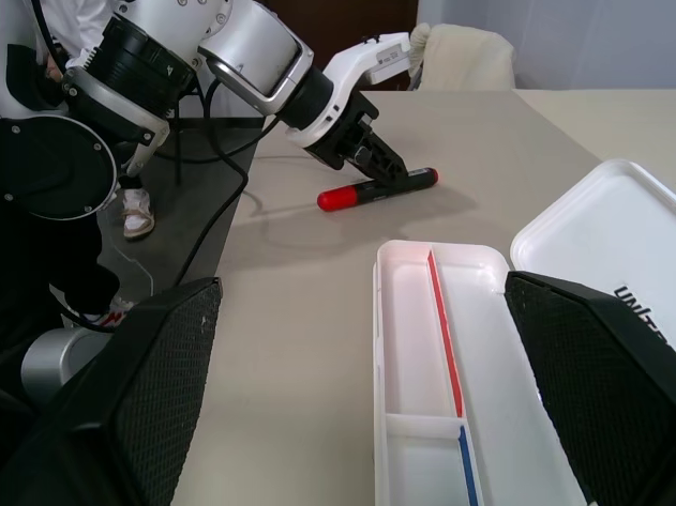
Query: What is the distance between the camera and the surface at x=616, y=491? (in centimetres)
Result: ~6.5 cm.
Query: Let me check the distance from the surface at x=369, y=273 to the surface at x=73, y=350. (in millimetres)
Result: ~253 mm.
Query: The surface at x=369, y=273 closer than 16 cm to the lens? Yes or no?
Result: No.
